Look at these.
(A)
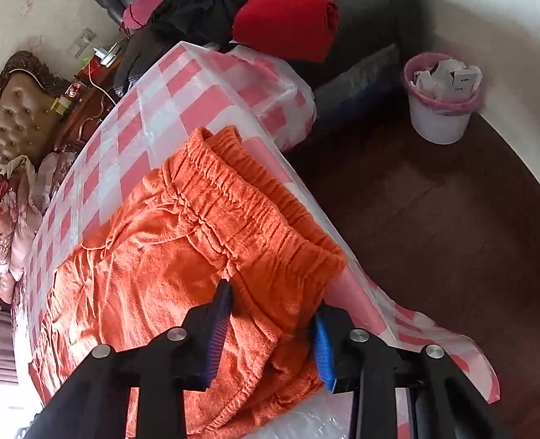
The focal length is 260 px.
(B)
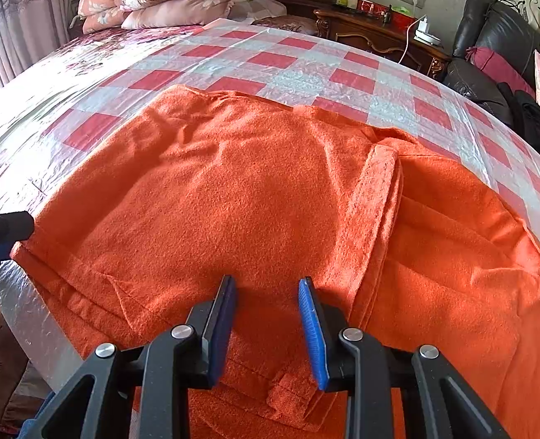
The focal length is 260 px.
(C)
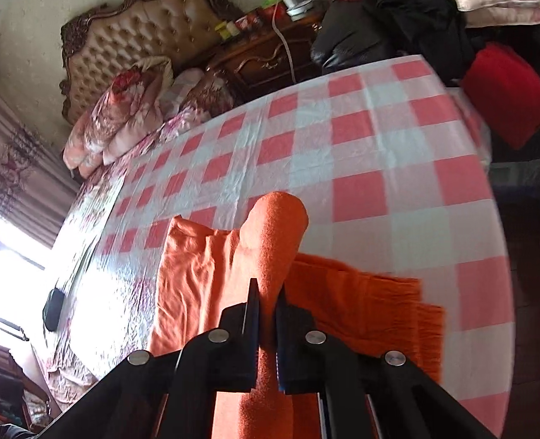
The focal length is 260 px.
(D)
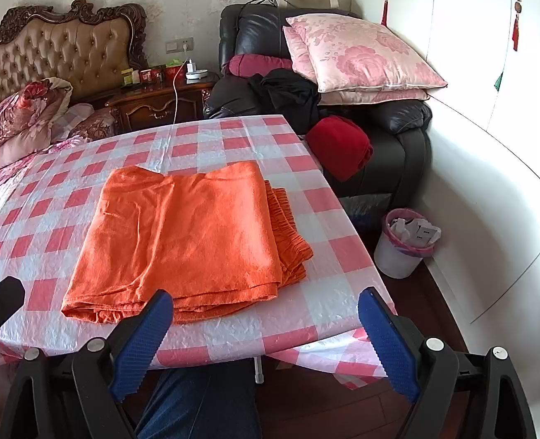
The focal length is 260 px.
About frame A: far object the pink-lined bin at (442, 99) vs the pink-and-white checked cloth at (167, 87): The pink-lined bin
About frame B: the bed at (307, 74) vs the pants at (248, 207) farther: The bed
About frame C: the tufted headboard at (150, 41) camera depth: 120.3 cm
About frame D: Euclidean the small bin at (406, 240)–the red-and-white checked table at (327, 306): 75.7 cm
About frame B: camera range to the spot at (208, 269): 12.3 cm
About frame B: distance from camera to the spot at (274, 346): 10.5 cm
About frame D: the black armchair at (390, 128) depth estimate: 88.7 cm
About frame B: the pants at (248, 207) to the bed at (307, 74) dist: 23.1 cm
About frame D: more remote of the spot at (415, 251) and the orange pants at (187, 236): The spot at (415, 251)
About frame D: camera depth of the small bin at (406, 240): 87.2 cm
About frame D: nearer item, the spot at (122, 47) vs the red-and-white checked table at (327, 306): The red-and-white checked table at (327, 306)
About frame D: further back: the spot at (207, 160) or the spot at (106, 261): The spot at (207, 160)
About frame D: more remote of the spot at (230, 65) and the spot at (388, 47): The spot at (230, 65)
